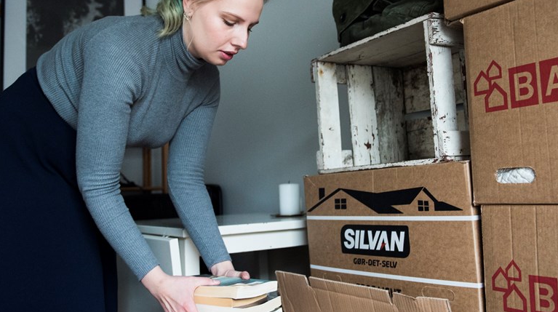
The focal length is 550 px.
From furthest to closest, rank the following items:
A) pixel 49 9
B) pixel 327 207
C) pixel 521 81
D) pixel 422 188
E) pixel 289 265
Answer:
pixel 49 9
pixel 289 265
pixel 327 207
pixel 422 188
pixel 521 81

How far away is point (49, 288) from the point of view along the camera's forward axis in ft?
3.45

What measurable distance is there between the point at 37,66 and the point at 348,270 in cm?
81

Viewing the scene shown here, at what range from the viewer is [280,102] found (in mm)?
2351

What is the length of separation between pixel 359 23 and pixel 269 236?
0.58 metres

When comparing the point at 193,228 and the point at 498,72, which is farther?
the point at 193,228

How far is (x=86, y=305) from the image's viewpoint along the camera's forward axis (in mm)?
1083

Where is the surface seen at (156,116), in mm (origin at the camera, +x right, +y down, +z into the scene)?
(-257, -84, 1145)

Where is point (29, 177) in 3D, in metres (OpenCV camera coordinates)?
(-0.48, 0.04, 1.07)

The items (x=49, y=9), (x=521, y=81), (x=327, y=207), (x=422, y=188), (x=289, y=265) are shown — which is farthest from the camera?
(x=49, y=9)

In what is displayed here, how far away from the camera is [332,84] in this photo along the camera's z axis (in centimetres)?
143

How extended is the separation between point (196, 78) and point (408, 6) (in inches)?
19.5

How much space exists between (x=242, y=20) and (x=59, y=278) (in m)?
0.61

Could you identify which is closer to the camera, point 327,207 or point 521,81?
point 521,81

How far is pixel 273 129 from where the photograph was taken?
7.83ft

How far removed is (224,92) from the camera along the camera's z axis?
282 centimetres

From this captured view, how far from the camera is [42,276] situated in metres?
1.05

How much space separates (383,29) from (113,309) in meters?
0.88

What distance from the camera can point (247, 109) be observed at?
262cm

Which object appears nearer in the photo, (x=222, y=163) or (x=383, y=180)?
(x=383, y=180)

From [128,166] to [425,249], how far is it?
7.41ft

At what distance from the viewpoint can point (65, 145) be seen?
111 cm

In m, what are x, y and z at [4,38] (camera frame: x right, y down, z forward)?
(-1.34, -0.58, 2.69)
